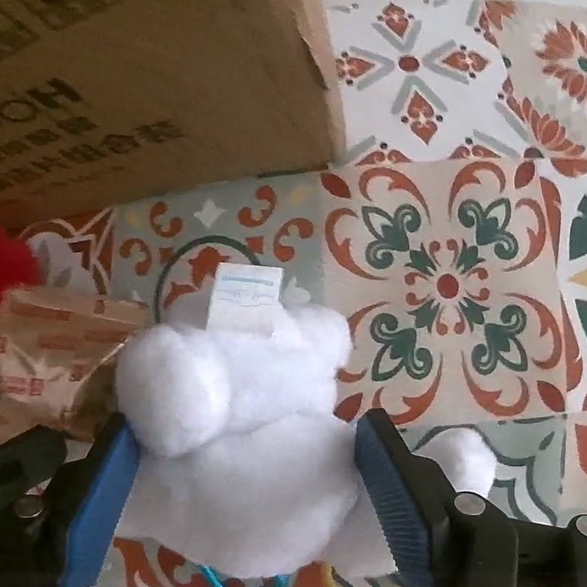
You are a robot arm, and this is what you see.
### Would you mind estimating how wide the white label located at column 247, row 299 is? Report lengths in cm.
Around 1.8 cm across.

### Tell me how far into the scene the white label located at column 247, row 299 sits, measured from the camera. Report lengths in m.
Somewhere near 0.115 m.

